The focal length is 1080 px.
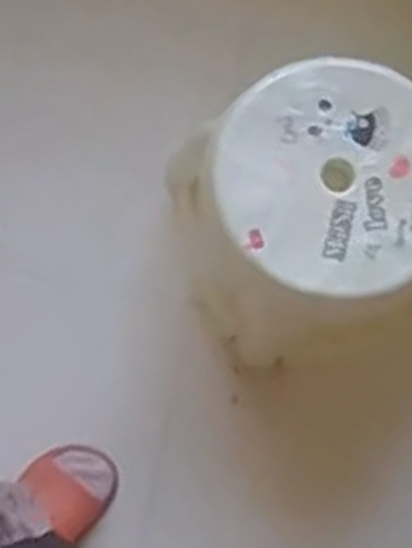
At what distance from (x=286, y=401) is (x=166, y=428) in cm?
15.1

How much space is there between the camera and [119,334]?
1.373 metres

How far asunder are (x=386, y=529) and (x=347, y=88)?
51.6cm

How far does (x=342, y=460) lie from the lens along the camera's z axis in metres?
1.323

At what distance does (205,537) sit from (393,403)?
0.276m

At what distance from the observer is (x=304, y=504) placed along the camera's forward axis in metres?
1.316

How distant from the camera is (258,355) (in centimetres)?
135.4

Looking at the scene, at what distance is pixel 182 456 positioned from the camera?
134.2 centimetres

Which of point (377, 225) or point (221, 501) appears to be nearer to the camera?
point (377, 225)

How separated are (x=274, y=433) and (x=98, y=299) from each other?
27.4 centimetres

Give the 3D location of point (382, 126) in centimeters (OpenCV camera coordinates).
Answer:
(18.6, -15.5, 112.7)

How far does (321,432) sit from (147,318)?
0.835 feet

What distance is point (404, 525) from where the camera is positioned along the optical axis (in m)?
1.289

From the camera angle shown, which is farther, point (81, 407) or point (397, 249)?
point (81, 407)

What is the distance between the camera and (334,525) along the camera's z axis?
4.277 ft

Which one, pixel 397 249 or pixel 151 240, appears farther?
pixel 151 240

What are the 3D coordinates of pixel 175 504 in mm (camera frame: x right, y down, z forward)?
(-37, 272, 1326)

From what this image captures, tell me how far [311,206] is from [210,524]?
0.428m

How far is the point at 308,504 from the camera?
1316 mm

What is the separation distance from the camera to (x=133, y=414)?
4.449ft

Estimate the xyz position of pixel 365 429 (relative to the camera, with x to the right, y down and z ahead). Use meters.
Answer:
(0.192, 0.186, 1.337)
